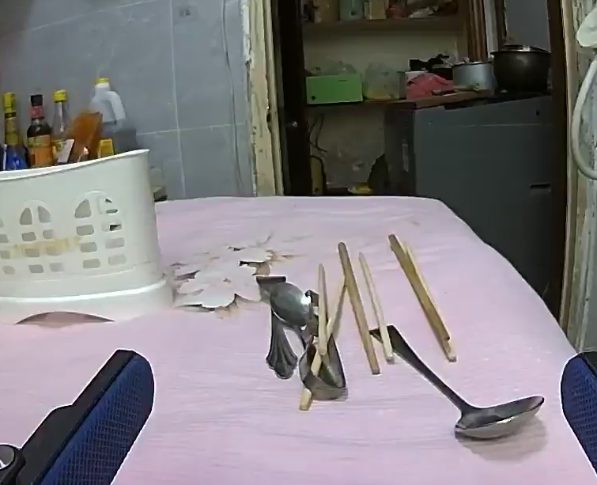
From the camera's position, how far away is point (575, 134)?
81.7 centimetres

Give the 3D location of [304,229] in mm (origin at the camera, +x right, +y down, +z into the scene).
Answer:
(8, -15, 590)

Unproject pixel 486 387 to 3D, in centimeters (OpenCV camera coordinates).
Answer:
(10.1, 8.1, 24.4)

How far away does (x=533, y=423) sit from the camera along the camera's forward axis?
20.7cm

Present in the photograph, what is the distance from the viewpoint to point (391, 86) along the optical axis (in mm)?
2134

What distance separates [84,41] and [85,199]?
0.833 meters

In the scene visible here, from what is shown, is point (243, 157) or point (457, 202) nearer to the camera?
point (243, 157)

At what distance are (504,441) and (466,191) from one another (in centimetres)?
123.4

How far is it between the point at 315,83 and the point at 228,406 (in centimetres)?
200.3

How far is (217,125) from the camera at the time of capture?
1013mm

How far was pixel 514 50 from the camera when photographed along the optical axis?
1.301 m

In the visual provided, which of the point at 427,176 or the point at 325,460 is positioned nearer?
the point at 325,460

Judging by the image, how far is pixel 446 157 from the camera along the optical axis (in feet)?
4.331

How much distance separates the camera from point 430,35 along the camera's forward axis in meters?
2.107

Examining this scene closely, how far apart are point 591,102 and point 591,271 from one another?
1.299ft

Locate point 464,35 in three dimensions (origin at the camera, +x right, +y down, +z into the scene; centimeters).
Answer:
(76.0, -96.5, 202.8)

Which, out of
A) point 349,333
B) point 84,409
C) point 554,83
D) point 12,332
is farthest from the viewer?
point 554,83

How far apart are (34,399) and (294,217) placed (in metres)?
0.440

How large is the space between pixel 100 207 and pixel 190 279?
124mm

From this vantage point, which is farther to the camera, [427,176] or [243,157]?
[427,176]

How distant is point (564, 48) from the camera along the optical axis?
3.024 ft

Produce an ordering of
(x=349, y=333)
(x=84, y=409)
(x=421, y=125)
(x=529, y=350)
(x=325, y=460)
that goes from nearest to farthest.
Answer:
(x=84, y=409), (x=325, y=460), (x=529, y=350), (x=349, y=333), (x=421, y=125)

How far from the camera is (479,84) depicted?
148.8 centimetres
